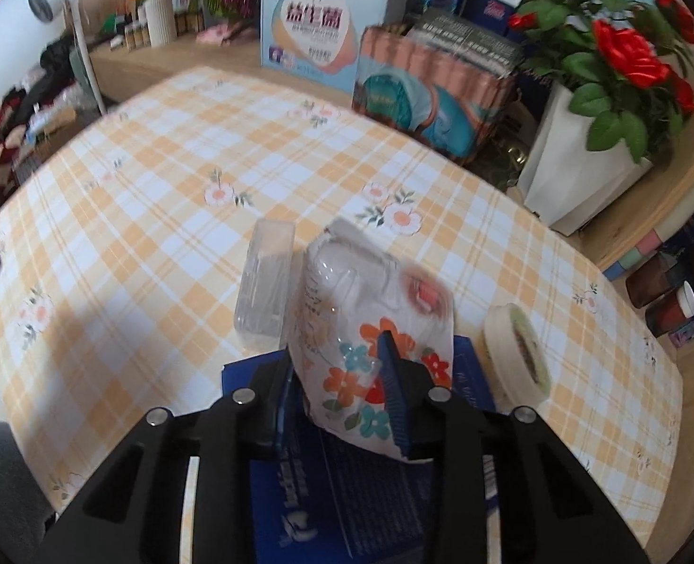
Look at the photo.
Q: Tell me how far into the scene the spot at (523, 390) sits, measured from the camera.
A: 15.4cm
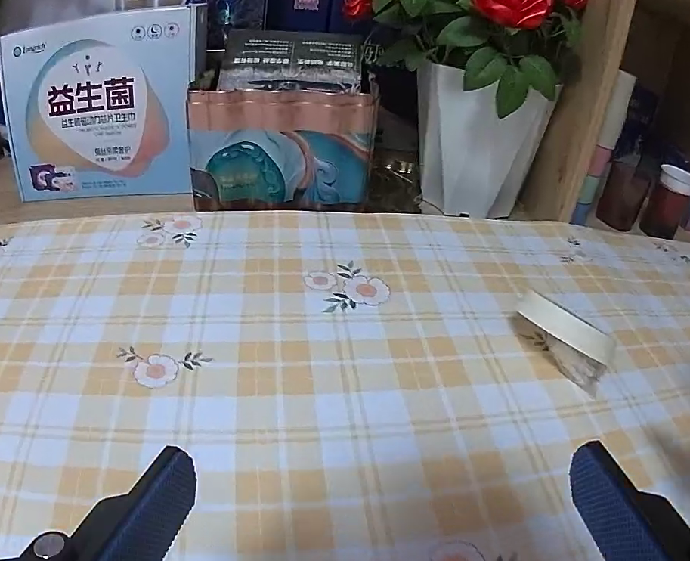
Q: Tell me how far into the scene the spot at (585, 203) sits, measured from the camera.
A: 56.7cm
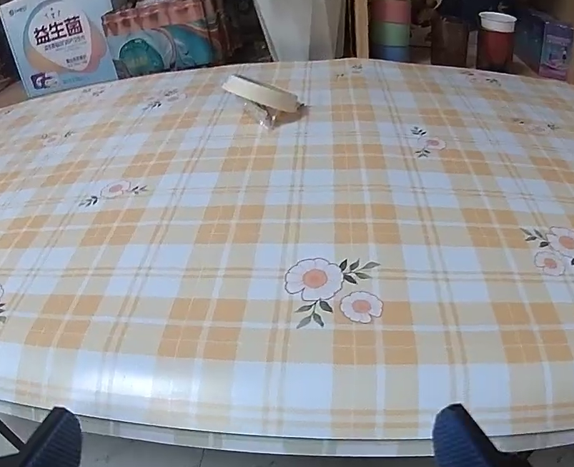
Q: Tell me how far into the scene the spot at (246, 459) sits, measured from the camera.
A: 66.5cm
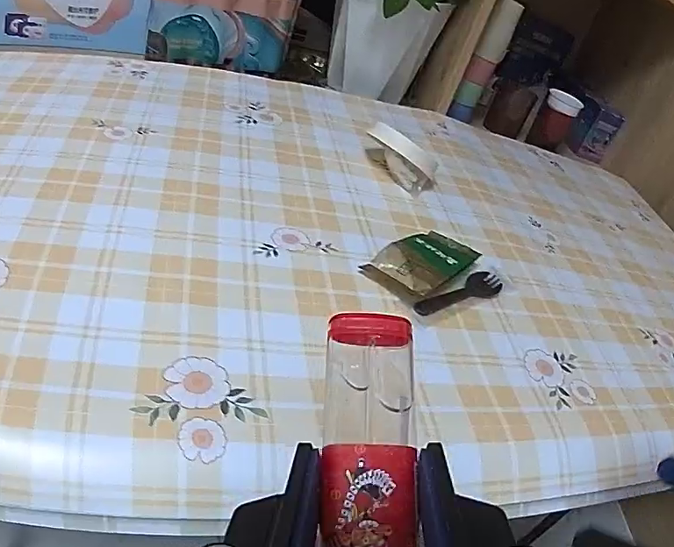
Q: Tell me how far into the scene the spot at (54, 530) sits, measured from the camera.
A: 61.8cm
